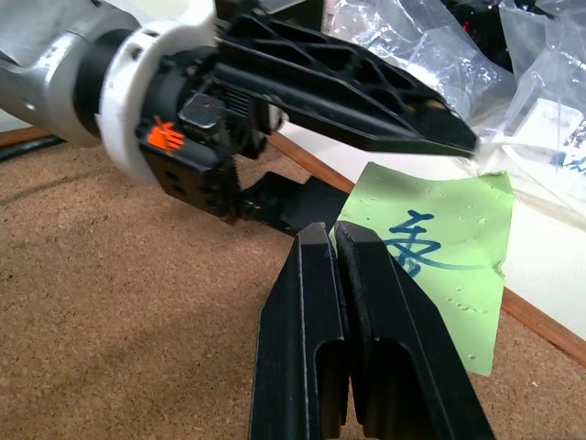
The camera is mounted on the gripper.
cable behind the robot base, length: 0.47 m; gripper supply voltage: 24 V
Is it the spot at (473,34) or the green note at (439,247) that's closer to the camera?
The green note at (439,247)
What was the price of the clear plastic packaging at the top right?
The photo cannot tell.
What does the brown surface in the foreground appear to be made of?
The surface has a speckled brown look resembling cork.
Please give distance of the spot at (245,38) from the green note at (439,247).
Approx. 3.7in
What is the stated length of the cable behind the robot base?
The stated length of the cable is 0.47 m.
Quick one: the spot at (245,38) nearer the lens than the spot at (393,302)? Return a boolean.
False
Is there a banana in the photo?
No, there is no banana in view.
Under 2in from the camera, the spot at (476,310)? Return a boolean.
False
